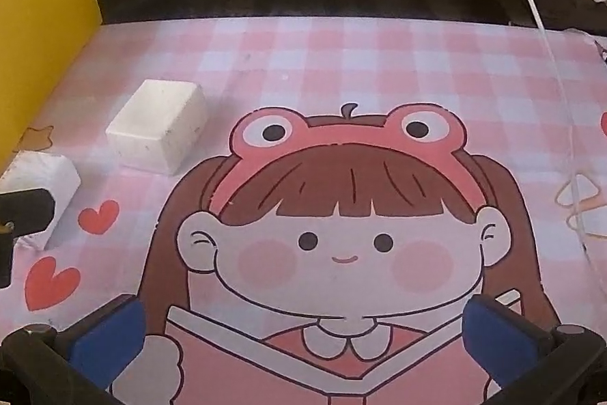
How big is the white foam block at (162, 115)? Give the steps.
Real span ≈ 5.9 cm
Edges: (132, 167), (182, 82)
Span in the image = sqrt((182 - 132)^2 + (167 - 82)^2) = 99 px
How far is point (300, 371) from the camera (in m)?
0.20
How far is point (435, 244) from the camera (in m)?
0.24
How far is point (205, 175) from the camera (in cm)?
28.5
